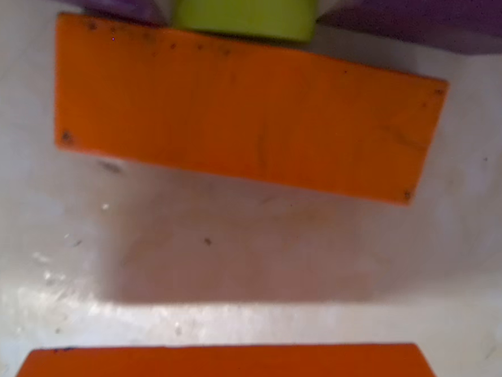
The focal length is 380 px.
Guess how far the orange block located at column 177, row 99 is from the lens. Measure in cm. About 9.0 centimetres
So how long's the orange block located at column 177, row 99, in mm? About 90 millimetres
